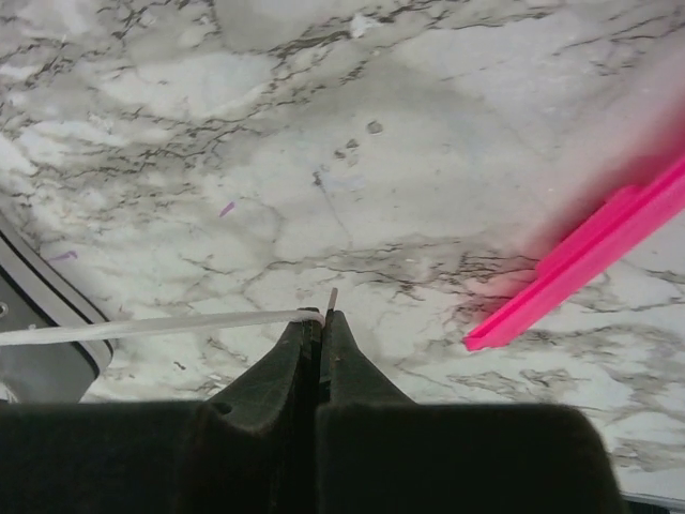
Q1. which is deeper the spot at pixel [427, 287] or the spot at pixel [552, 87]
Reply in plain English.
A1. Between the spot at pixel [427, 287] and the spot at pixel [552, 87], the one lying at greater depth is the spot at pixel [427, 287].

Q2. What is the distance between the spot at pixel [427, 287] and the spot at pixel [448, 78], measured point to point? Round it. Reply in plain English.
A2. The actual distance between the spot at pixel [427, 287] and the spot at pixel [448, 78] is close to 10 cm.

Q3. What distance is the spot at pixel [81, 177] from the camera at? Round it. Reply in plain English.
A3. Looking through the camera, the spot at pixel [81, 177] is about 23 cm away.

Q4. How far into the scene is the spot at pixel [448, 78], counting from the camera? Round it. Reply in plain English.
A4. The z-distance from the camera to the spot at pixel [448, 78] is 16 cm.

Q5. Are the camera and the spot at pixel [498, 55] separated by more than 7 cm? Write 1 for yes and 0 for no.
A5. 1

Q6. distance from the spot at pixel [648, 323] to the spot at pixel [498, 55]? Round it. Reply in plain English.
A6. A string stretched from the spot at pixel [648, 323] to the spot at pixel [498, 55] would measure 15 cm.

